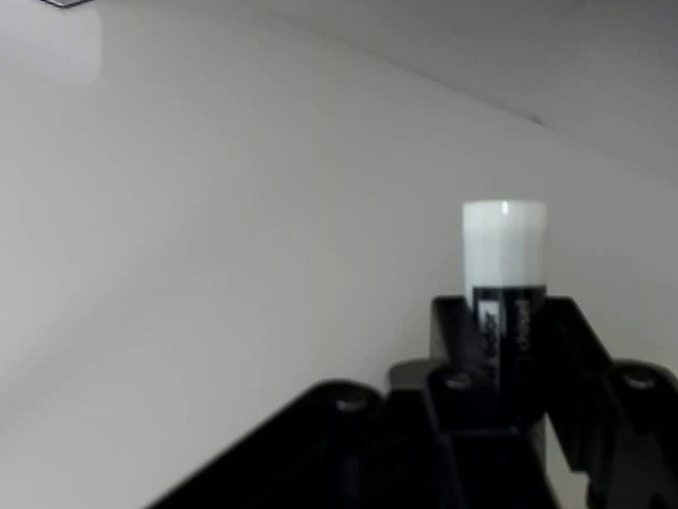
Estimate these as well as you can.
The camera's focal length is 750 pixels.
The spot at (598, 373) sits 12.9 cm from the camera.
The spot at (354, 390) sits 12.0 cm from the camera.
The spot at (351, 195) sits 34.0 cm from the camera.
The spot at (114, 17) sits 42.4 cm from the camera.
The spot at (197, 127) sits 35.6 cm from the camera.
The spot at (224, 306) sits 26.6 cm from the camera.
